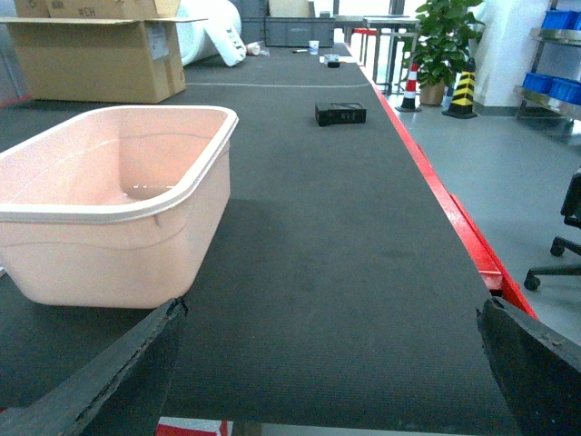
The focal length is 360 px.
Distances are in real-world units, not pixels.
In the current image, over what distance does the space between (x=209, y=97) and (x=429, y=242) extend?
1068 millimetres

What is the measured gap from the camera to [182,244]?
36.6cm

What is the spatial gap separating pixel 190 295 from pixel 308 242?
0.179 metres

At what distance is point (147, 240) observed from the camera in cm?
32.7

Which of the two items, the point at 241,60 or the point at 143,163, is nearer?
the point at 143,163

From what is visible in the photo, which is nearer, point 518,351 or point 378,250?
point 518,351

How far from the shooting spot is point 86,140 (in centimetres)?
52.9

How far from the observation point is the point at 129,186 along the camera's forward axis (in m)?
0.605

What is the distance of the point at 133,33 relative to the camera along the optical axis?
110.4 centimetres

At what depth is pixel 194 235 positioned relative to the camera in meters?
0.396

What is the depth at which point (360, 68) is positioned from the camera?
192.7cm

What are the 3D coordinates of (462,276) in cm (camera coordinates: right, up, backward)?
(20.5, -6.4, -45.1)

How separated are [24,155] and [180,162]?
0.216 metres

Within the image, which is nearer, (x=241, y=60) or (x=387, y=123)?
(x=387, y=123)

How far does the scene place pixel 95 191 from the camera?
1.806ft

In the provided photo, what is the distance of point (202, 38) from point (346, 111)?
1204mm

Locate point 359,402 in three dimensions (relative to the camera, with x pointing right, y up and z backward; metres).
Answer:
(0.055, -0.159, -0.324)
